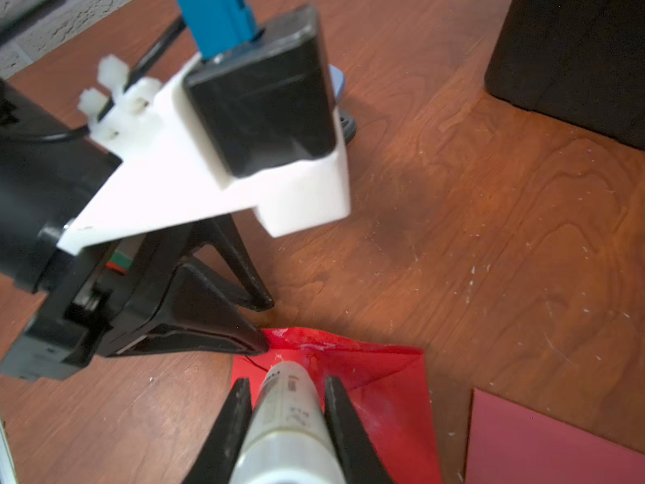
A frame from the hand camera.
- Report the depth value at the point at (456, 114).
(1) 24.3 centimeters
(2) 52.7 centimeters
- 1
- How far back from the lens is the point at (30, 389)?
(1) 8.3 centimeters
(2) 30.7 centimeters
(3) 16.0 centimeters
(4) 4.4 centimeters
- 3
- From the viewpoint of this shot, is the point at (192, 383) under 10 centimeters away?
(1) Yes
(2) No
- 2
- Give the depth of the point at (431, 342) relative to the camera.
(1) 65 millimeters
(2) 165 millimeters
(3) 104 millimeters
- 2
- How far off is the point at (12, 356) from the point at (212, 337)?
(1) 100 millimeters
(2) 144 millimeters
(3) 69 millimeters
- 3
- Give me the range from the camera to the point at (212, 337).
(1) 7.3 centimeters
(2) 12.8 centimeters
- 2
